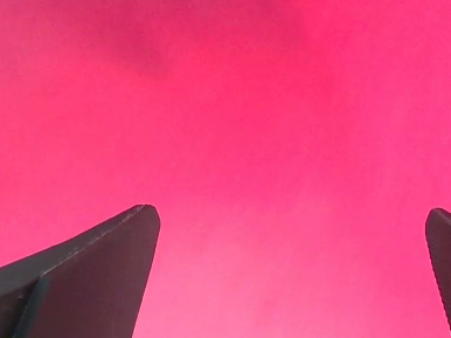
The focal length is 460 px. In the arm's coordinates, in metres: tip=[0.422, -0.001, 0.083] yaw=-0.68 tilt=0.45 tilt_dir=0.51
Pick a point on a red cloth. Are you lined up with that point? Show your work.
Red cloth: at (295, 63)
Going straight down, the gripper lands at: (262, 128)
Gap right in the picture: about 0.016 m
Gap up in the picture: about 0.031 m
Picture right, in the arm's axes = (cos(yaw), sin(yaw)) = (cos(-0.68), sin(-0.68)) = (0.778, -0.629)
Picture up, in the arm's axes = (-sin(yaw), cos(yaw)) = (0.629, 0.778)
Move = gap right * picture right + gap up * picture up = 0.016 * (0.778, -0.629) + 0.031 * (0.629, 0.778) = (0.032, 0.014) m
New position = tip + move = (0.422, -0.001) + (0.032, 0.014) = (0.454, 0.013) m
Distance to move = sqrt(0.032^2 + 0.014^2) = 0.035 m
Lined up (within 0.02 m)? 0.035 >= 0.02, so no
